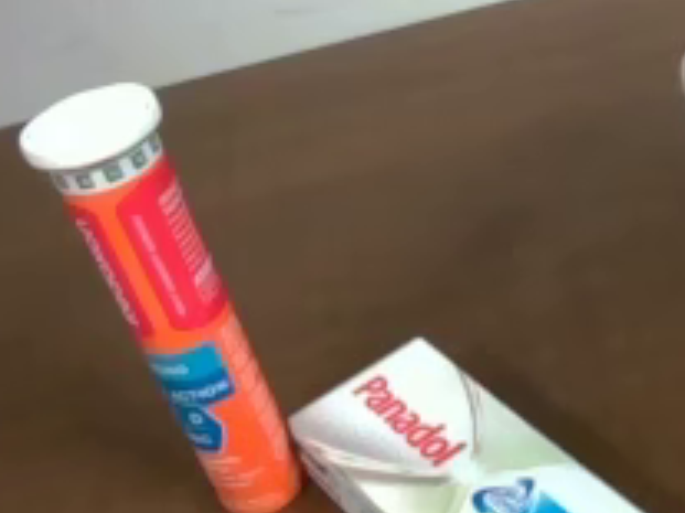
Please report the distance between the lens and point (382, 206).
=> 46.4 cm
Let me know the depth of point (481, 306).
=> 39.1 cm
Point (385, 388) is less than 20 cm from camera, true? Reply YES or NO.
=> NO
